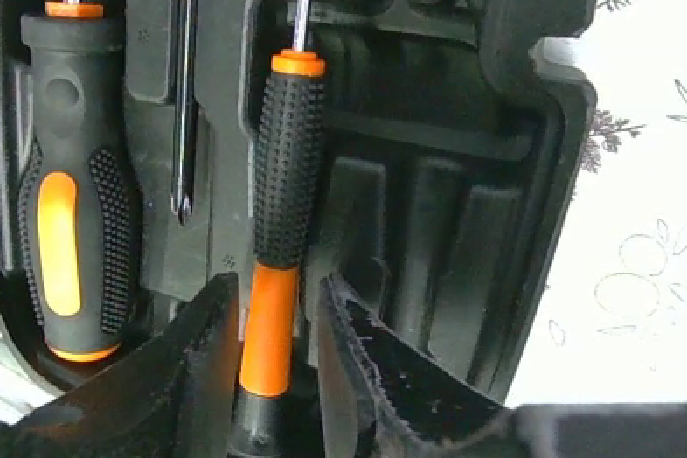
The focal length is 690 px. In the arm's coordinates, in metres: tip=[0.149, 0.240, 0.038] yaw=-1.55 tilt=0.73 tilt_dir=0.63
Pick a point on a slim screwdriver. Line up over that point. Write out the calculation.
Slim screwdriver: pixel (285, 154)
Going straight down, the gripper lands at: (291, 280)
Gap right in the picture ≈ 0.000 m
Gap up in the picture ≈ 0.030 m
Picture right, in the arm's axes = (cos(yaw), sin(yaw)) = (cos(-1.55), sin(-1.55)) = (0.021, -1.000)
Picture up, in the arm's axes = (-sin(yaw), cos(yaw)) = (1.000, 0.021)
Move = gap right × picture right + gap up × picture up = 0.000 × (0.021, -1.000) + 0.030 × (1.000, 0.021) = (0.030, 0.001) m
New position = tip + move = (0.149, 0.240) + (0.030, 0.001) = (0.179, 0.241) m
Length of the move = √(0.030² + 0.001²) = 0.030 m
Lined up already (within 0.02 m)? 0.030 ≥ 0.02, so no
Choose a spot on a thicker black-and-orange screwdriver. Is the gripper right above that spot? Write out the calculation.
Thicker black-and-orange screwdriver: pixel (74, 198)
Going straight down, the gripper lands at: (291, 280)
Gap right in the picture ≈ -0.060 m
Gap up in the picture ≈ 0.013 m
Picture right, in the arm's axes = (cos(yaw), sin(yaw)) = (cos(-1.55), sin(-1.55)) = (0.021, -1.000)
Picture up, in the arm's axes = (-sin(yaw), cos(yaw)) = (1.000, 0.021)
Move = gap right × picture right + gap up × picture up = -0.060 × (0.021, -1.000) + 0.013 × (1.000, 0.021) = (0.012, 0.060) m
New position = tip + move = (0.149, 0.240) + (0.012, 0.060) = (0.161, 0.300) m
Length of the move = √(0.012² + 0.060²) = 0.061 m
Lined up (within 0.02 m)? 0.061 ≥ 0.02, so no
